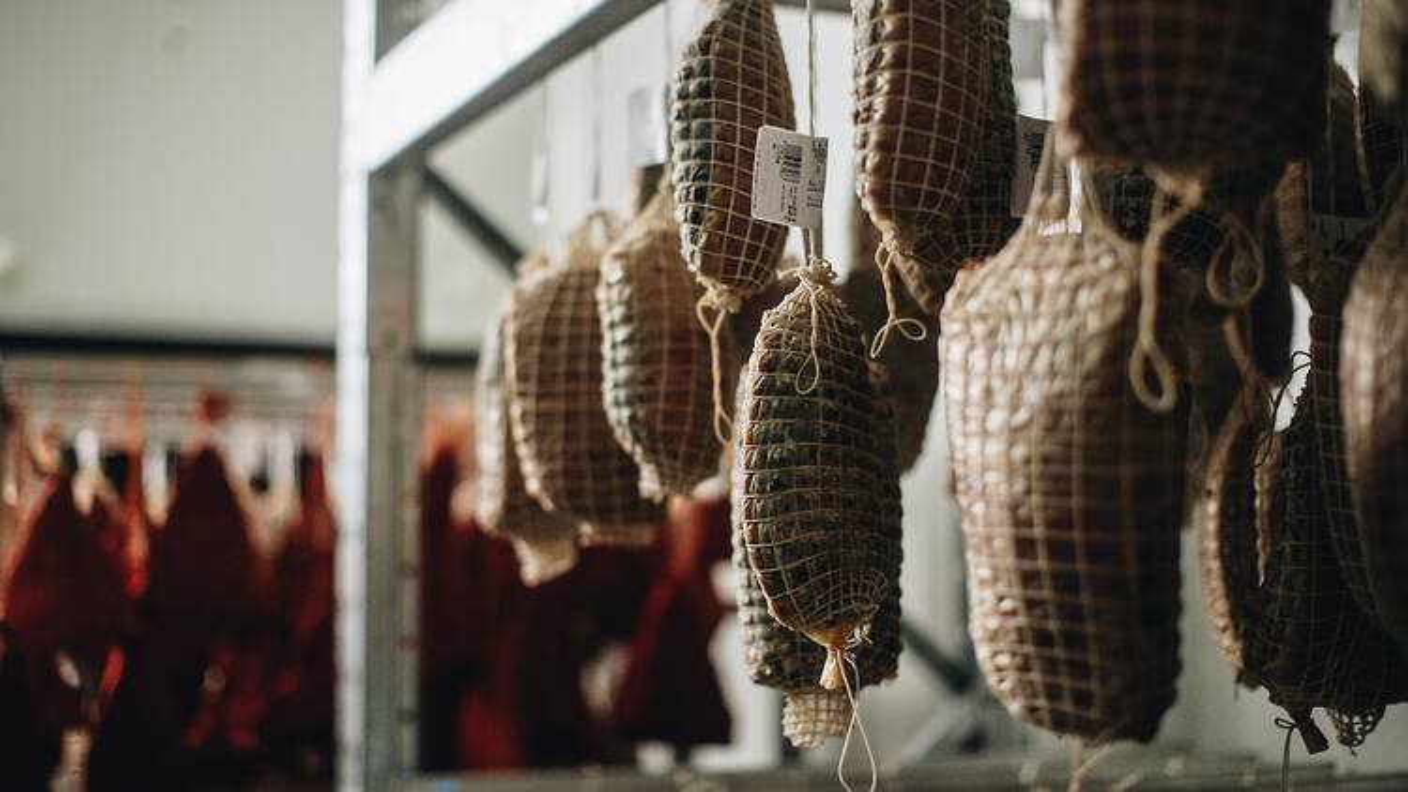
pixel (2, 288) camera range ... 146 inches.
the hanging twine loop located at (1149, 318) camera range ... 48 inches.
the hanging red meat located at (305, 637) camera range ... 111 inches.
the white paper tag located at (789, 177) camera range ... 59 inches.
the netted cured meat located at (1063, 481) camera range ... 48 inches.
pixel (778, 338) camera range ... 56 inches.
